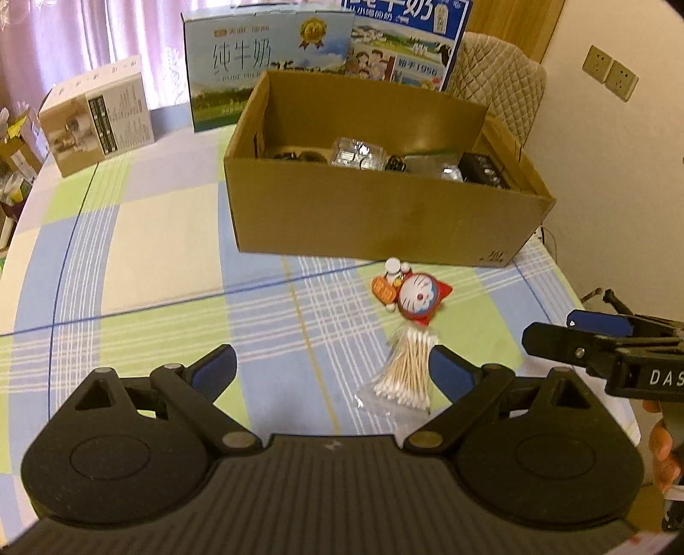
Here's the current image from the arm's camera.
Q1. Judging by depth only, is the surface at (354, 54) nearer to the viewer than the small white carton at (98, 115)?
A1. no

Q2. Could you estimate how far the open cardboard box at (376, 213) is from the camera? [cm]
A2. 29.3 cm

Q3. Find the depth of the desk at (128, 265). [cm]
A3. 31.2 cm

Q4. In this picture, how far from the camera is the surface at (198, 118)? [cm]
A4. 44.3 cm

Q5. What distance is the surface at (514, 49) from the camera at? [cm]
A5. 57.6 cm

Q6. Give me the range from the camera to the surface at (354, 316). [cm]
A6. 31.9 cm

